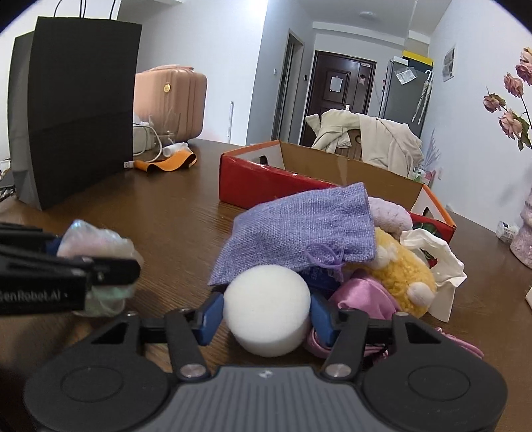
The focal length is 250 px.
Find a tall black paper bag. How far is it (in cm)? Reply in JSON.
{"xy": [76, 110], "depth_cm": 26.9}
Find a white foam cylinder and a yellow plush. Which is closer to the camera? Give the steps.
White foam cylinder: at (268, 299), depth ~ 12.9 cm
Yellow plush: at (399, 272), depth ~ 17.1 cm
Depths: 12.9 < 17.1
Answer: white foam cylinder
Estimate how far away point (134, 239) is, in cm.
24.7
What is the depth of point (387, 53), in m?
3.01
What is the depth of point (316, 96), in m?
3.99
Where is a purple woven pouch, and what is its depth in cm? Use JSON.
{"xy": [299, 229], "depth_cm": 17.7}
